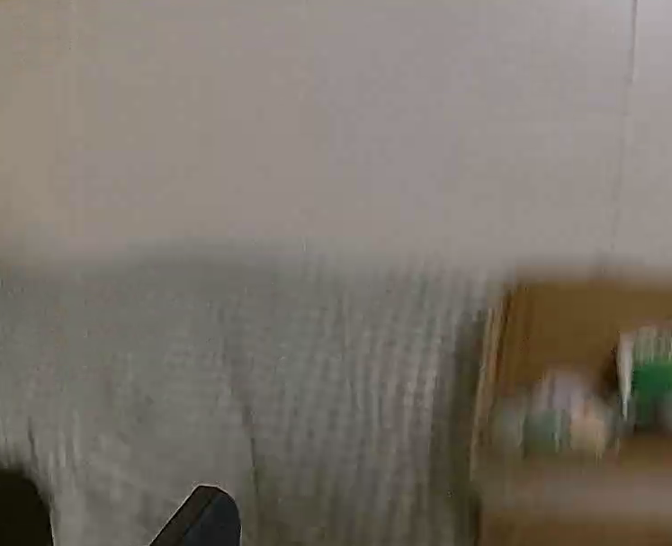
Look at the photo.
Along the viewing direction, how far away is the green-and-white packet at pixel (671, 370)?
418 millimeters
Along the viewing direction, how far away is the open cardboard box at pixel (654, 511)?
289 millimeters
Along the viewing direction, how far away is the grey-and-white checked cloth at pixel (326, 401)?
522 millimeters
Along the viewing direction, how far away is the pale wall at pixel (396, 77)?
559 millimeters
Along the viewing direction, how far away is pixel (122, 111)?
621 millimeters
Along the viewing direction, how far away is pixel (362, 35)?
544 millimeters
